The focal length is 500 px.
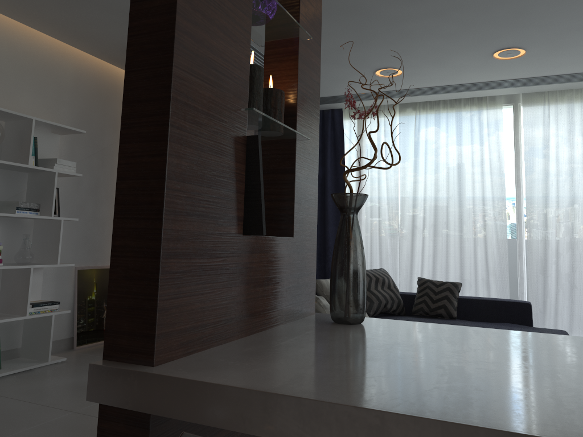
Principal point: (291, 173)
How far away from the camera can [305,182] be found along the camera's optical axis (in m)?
1.43

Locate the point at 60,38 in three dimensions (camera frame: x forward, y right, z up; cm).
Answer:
(409, -188, 110)

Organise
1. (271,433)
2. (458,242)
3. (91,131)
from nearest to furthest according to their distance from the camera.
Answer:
(271,433) → (91,131) → (458,242)

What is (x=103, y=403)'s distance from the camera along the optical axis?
31.7 inches

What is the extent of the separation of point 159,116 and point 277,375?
47 centimetres

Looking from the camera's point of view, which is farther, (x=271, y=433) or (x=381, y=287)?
(x=381, y=287)

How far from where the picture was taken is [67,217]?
14.1 ft

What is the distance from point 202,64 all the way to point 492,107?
5.01 m

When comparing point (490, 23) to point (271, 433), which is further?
point (490, 23)

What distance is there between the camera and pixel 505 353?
1003mm

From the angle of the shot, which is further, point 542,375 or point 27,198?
point 27,198

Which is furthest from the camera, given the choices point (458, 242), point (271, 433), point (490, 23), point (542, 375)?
point (458, 242)

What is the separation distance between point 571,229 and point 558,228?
0.37 feet

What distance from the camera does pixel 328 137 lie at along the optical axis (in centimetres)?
598

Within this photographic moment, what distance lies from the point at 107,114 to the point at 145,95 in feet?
13.7

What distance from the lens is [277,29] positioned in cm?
137

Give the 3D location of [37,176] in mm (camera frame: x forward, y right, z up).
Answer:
(3915, -1979, -19)

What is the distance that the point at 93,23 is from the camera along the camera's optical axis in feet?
12.4

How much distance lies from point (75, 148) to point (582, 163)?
4769 millimetres

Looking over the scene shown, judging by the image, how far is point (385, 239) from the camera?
18.6ft

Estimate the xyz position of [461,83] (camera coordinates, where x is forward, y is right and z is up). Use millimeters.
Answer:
(4914, 1661, 883)

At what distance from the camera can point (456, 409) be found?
0.64 m

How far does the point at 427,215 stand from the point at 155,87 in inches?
196
